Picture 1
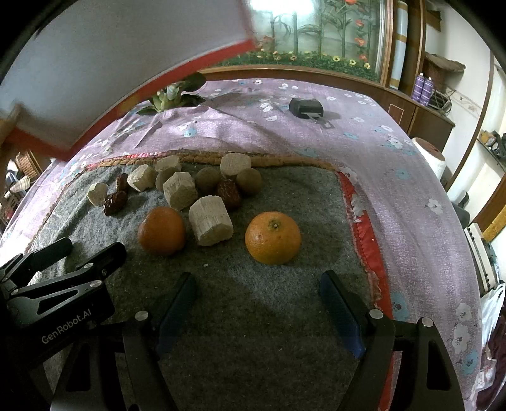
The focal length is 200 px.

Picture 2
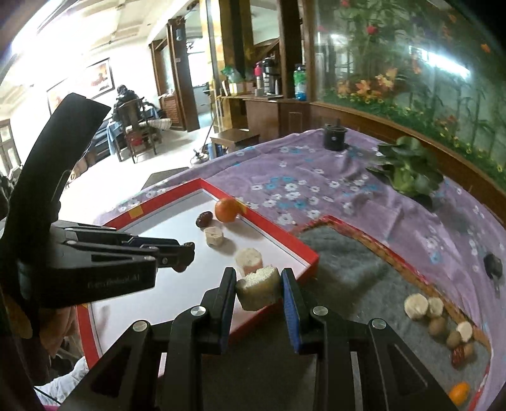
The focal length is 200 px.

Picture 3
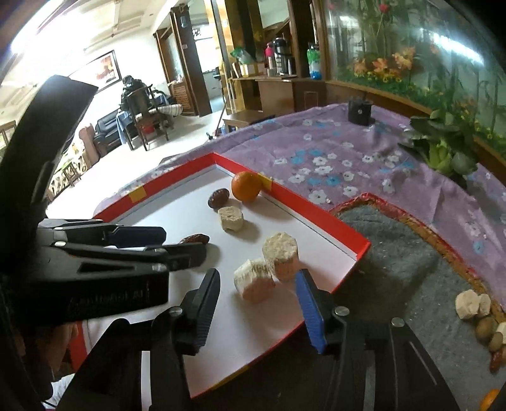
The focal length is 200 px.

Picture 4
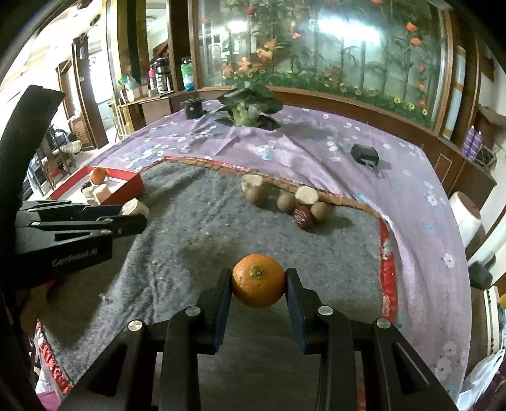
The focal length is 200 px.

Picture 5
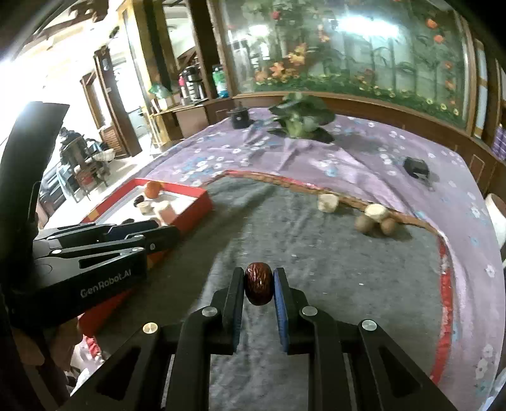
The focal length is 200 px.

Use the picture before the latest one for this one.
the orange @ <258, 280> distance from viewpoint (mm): 104
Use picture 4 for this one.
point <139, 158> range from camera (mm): 358
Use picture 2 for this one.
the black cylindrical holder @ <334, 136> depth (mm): 442
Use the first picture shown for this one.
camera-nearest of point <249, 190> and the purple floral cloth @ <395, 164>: point <249, 190>
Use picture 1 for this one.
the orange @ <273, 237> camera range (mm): 107
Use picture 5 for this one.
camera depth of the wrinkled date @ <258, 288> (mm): 107
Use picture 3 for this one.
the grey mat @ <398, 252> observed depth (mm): 151
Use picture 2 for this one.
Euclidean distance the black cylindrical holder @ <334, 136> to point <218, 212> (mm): 378
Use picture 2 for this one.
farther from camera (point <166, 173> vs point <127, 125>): point <127, 125>
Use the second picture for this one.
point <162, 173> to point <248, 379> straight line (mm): 1143
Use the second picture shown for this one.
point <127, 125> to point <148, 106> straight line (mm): 1008
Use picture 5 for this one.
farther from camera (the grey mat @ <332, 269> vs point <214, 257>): point <214, 257>
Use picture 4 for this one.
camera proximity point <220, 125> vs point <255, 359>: point <255, 359>
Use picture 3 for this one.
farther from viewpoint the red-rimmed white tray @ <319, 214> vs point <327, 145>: point <327, 145>
